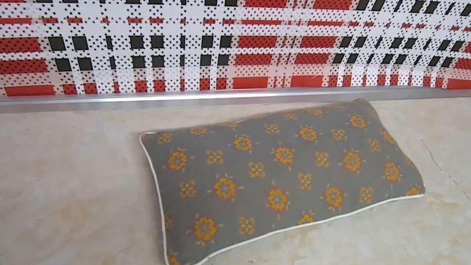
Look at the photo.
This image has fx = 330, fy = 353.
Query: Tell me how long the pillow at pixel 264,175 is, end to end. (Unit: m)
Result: 0.336 meters
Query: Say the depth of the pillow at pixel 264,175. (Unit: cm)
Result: 38.5 centimeters
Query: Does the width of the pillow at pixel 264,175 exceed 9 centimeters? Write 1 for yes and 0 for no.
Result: 1
